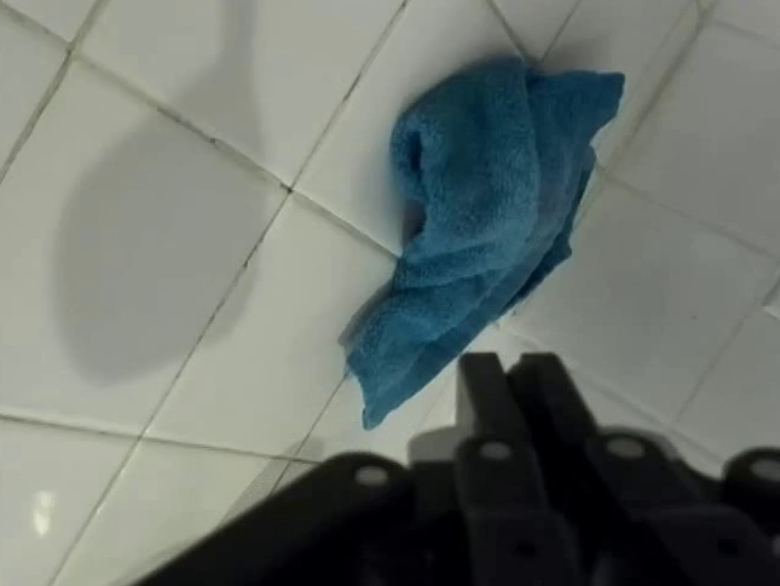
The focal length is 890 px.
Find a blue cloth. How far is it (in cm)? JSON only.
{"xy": [483, 212], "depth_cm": 37.3}
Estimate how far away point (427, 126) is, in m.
0.354
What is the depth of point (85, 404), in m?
0.318
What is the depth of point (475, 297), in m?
0.414
